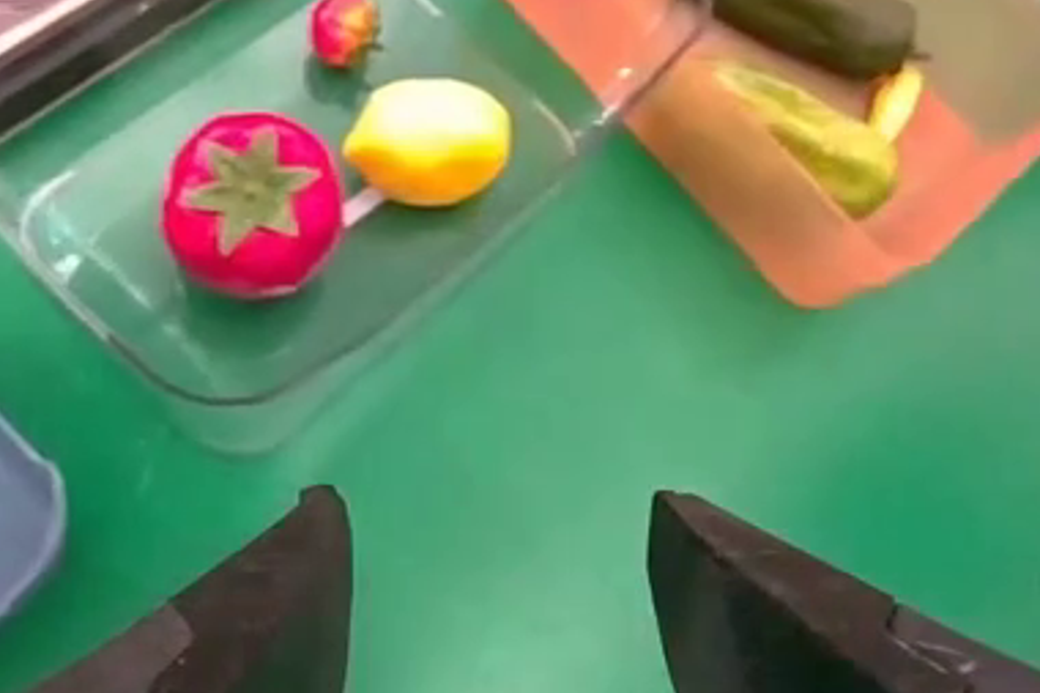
**If I add a logo on one half, which half keeps it off the red tomato at [253, 198], right or left?**
Right

**If this photo were flipped horizontally, left to right, would the red tomato at [253, 198] be on the right or left side of the lemon at [428, 141]?**
Right

